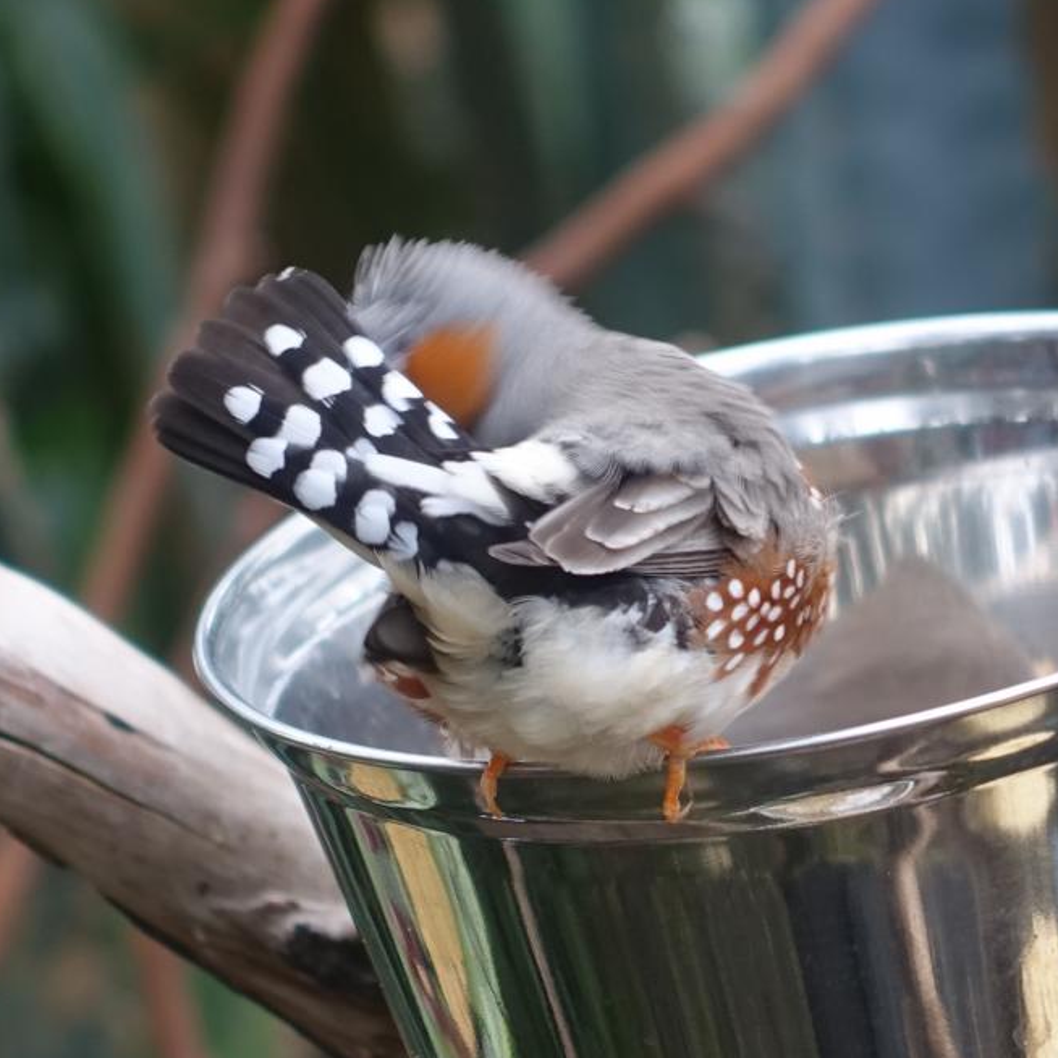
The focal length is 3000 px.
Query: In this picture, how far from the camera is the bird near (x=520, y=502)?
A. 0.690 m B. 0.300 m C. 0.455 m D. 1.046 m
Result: B
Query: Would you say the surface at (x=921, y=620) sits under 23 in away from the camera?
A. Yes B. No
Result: A
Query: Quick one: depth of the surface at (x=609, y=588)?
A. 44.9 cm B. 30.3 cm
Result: B
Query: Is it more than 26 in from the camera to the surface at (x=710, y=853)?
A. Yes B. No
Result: B
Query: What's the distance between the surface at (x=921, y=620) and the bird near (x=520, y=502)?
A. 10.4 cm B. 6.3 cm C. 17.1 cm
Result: A
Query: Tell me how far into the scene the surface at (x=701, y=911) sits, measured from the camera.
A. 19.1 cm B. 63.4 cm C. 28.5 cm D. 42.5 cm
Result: C
